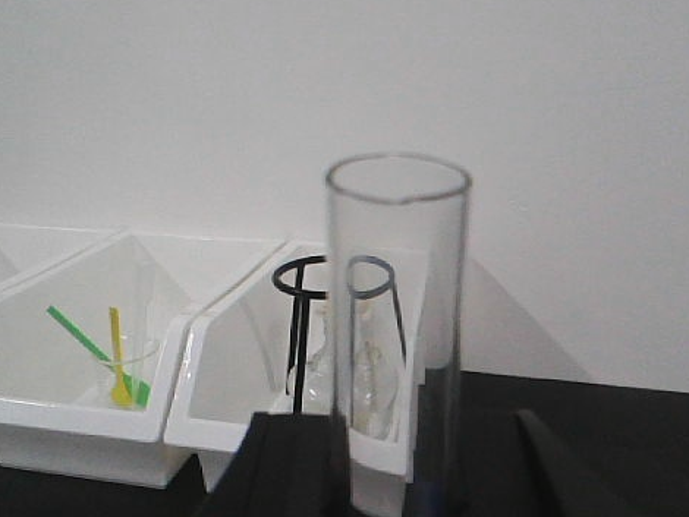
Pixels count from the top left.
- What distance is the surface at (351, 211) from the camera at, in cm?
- Looks like 9.6cm.
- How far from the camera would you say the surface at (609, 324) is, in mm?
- Around 590mm.
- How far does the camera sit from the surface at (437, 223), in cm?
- Roughly 9.7cm from the viewpoint.
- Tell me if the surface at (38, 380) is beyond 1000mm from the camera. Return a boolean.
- False
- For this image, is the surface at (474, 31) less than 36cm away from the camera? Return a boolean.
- False
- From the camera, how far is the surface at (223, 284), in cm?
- Somewhere near 54.4cm.
